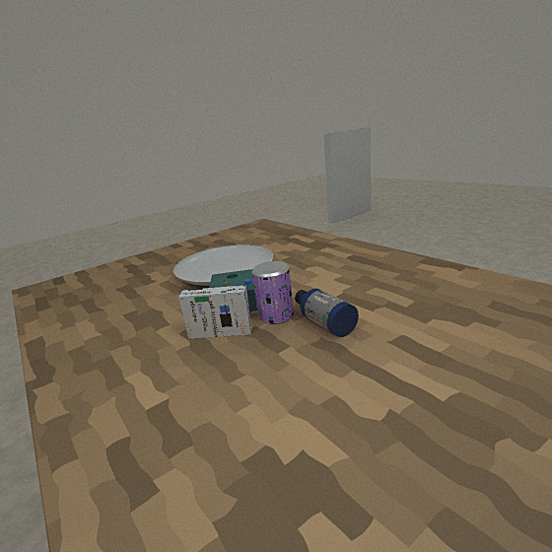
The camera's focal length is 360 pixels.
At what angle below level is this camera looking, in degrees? Roughly 23 deg
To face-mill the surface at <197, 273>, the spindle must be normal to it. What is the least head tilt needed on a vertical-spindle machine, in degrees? Roughly 0 deg
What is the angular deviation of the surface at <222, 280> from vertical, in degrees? Roughly 89 deg
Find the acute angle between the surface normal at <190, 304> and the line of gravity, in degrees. Roughly 90 deg
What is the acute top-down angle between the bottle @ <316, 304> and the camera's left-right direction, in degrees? Roughly 57 deg
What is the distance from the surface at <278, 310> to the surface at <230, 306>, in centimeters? Roughly 9.7 centimetres
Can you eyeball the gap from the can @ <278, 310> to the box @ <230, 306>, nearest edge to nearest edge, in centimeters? Roughly 2.3 centimetres
